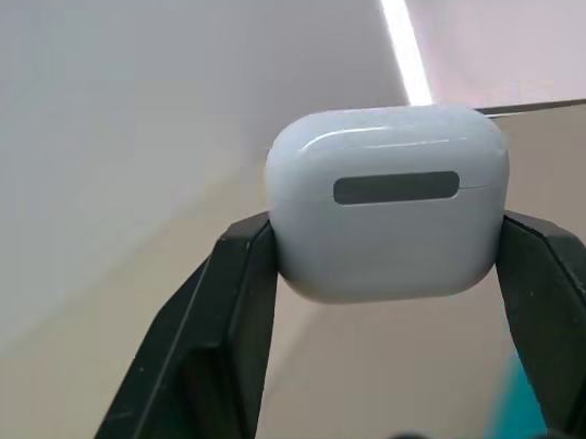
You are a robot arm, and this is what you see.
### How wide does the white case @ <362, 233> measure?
47 millimeters

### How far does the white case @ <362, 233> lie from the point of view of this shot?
86 millimeters

